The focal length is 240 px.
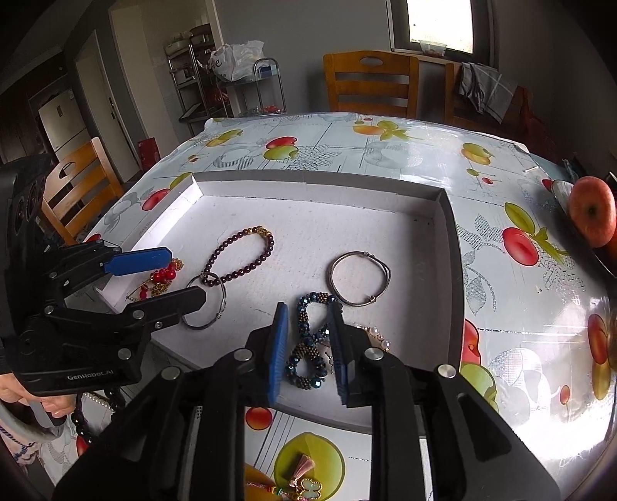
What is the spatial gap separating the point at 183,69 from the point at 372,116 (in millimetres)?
2387

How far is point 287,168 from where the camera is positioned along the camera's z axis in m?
0.31

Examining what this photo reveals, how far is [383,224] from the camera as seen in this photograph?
21.1 centimetres

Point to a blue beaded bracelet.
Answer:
(309, 343)

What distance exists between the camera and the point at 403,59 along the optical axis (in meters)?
0.69

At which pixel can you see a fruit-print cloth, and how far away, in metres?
[386, 147], 0.327 metres

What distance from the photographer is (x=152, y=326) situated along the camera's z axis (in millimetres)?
105

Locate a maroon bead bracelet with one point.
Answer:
(239, 254)

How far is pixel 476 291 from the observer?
0.15m

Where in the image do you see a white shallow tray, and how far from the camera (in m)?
(309,216), 0.234 m

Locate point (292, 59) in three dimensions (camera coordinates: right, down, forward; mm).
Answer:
(-70, -1017, 941)

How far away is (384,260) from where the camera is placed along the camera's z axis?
0.610ft

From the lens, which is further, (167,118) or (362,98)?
(167,118)

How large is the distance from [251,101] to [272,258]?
54.79 inches

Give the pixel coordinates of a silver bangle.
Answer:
(204,305)

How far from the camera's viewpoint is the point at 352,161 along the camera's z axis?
0.30 m

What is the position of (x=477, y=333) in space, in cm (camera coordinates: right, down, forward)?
(12.6, 6.0, 13.4)

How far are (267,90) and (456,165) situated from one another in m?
1.15

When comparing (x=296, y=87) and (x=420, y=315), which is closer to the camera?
(x=420, y=315)

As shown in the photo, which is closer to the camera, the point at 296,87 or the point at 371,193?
the point at 371,193

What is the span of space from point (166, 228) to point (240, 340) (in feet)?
0.59

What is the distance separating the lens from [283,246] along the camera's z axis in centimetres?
21.2
